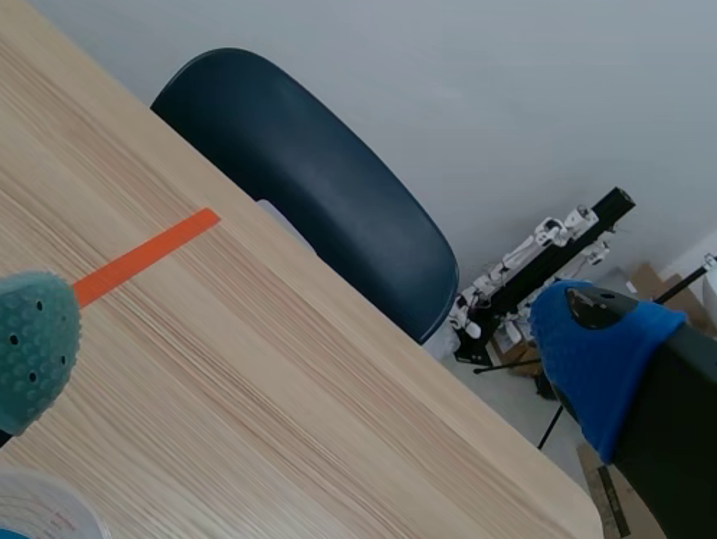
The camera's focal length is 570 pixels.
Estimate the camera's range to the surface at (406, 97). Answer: 132.8 centimetres
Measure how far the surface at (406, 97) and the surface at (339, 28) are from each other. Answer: 24.4 centimetres
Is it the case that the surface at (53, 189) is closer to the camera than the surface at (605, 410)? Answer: no
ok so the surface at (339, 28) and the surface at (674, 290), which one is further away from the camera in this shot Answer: the surface at (674, 290)
